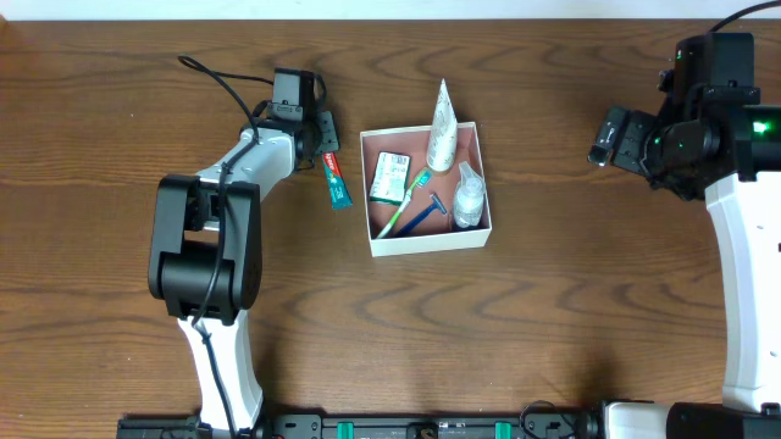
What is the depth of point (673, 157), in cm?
53.9
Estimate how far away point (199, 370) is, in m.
0.612
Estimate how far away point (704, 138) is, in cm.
44.5
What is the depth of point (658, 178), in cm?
61.5
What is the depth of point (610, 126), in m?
0.636
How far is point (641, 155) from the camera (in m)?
0.613
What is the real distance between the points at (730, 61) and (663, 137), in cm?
9.6
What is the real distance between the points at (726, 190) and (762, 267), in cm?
6.4
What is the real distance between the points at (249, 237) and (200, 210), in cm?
6.7
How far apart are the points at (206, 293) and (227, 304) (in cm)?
2.2
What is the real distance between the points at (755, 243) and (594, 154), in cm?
24.9
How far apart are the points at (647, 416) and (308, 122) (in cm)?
59.2
